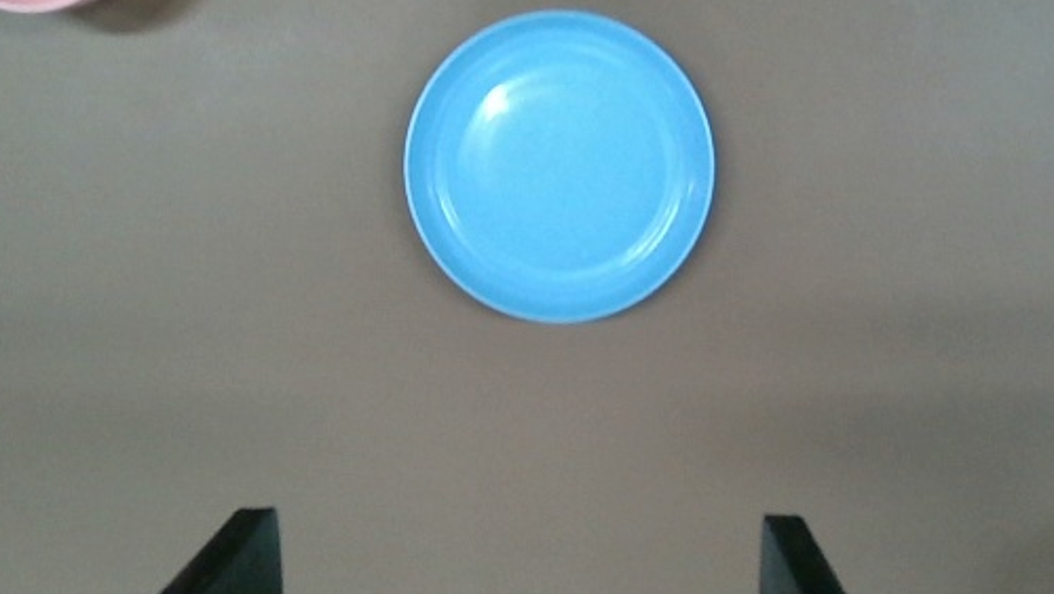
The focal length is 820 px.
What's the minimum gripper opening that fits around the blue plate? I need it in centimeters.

~19.9 centimeters.

